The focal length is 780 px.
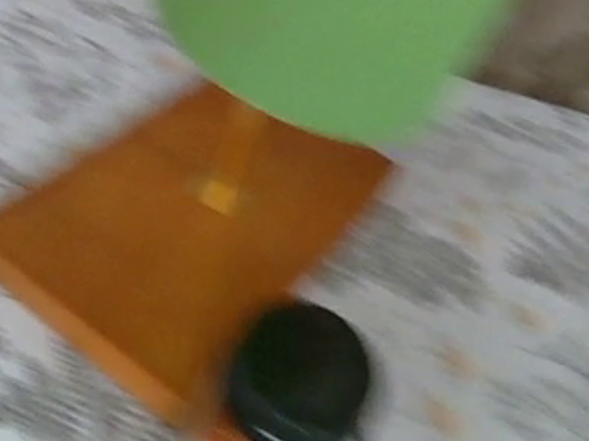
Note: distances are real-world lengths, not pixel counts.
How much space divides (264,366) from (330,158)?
237 millimetres

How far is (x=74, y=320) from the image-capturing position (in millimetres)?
299

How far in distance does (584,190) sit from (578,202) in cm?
1.8

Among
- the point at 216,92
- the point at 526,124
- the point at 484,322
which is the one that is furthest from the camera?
the point at 526,124

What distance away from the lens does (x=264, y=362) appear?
0.203 metres

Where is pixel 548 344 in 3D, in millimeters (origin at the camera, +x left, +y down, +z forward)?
(-127, 61, 412)

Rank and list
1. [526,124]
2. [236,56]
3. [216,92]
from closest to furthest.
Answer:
[236,56] < [216,92] < [526,124]

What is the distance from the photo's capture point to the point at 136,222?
342 mm

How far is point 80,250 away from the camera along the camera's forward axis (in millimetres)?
320

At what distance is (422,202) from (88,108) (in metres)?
0.198

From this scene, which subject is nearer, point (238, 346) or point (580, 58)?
point (238, 346)

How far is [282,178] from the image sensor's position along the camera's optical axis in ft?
1.318

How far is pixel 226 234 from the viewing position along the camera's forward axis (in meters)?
0.359

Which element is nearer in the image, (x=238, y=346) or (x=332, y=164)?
(x=238, y=346)

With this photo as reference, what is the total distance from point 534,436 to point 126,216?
0.206m

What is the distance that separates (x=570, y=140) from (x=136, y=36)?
12.60 inches

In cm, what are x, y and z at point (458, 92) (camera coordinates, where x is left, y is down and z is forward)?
(-11.9, -9.4, 57.2)

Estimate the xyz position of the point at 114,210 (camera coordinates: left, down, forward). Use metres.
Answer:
(0.080, -0.005, 0.343)

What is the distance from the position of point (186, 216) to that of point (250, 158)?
6.2 cm

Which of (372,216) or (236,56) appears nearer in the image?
(236,56)

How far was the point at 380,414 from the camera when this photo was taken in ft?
1.123

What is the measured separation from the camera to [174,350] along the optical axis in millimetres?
304

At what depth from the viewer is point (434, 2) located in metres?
0.159
